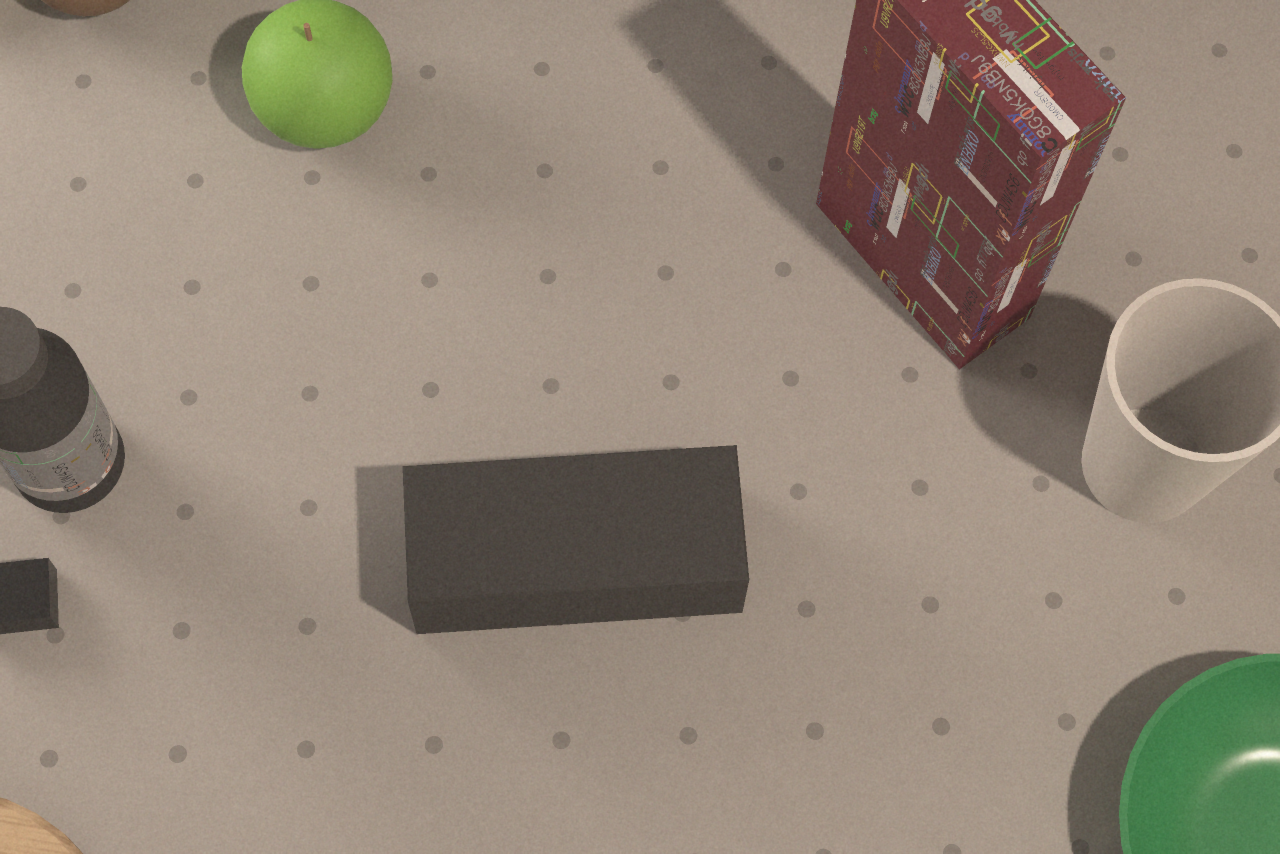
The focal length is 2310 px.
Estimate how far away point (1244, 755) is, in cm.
88.2
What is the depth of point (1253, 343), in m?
0.859
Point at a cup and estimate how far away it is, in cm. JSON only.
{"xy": [1185, 395], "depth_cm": 91.3}
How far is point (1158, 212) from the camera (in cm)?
96.8
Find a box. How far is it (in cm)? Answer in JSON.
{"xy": [963, 157], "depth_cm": 81.7}
